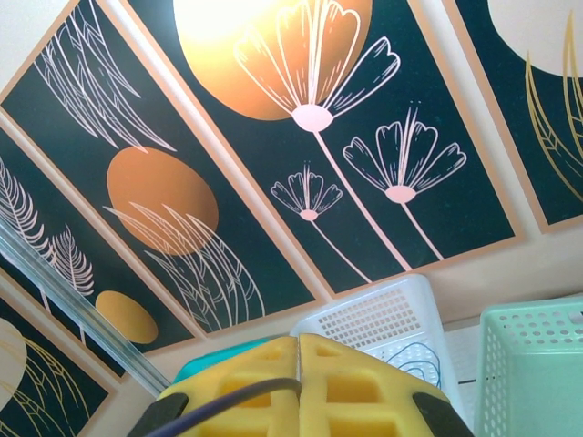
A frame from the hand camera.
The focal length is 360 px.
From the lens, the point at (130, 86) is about 558 millimeters away.
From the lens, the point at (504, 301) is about 580 millimeters away.
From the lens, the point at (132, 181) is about 658 millimeters away.
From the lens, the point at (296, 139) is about 533 millimeters away.
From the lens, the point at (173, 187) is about 639 millimeters away.
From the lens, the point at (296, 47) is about 466 millimeters away.
